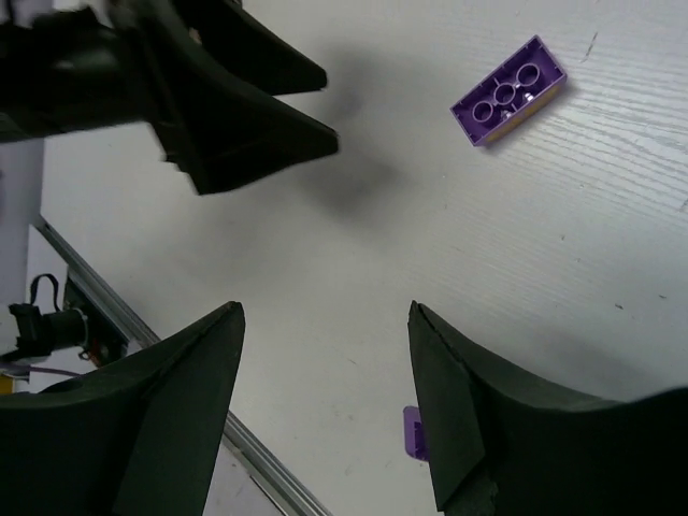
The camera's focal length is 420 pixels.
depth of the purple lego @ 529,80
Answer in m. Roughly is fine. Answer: 0.25 m or so.
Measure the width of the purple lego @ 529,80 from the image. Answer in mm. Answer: I'd put it at 35 mm.
